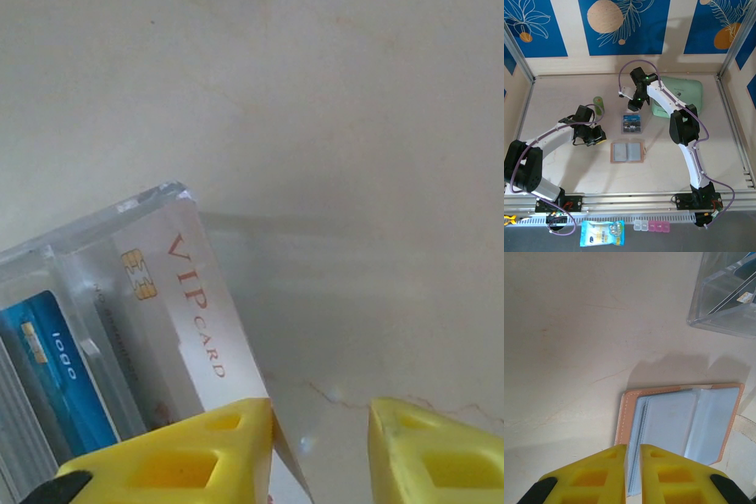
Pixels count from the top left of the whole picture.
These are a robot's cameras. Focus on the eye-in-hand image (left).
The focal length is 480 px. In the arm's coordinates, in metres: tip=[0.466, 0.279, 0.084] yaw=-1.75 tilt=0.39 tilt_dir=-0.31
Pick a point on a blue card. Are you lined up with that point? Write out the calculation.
Blue card: at (50, 366)
Spot straight below the gripper: (310, 337)
Gap right in the image: about -0.063 m
Gap up in the image: about 0.004 m
Image right, in the arm's axes = (cos(yaw), sin(yaw)) = (cos(-1.75), sin(-1.75)) = (-0.178, -0.984)
Image up, in the arm's axes = (-sin(yaw), cos(yaw)) = (0.984, -0.178)
Move = gap right * image right + gap up * image up = -0.063 * (-0.178, -0.984) + 0.004 * (0.984, -0.178) = (0.015, 0.061) m
Target = tip + move = (0.466, 0.279) + (0.015, 0.061) = (0.481, 0.340) m
Length of the move = sqrt(0.015^2 + 0.061^2) = 0.063 m
Lined up (within 0.02 m)? 0.063 >= 0.02, so no
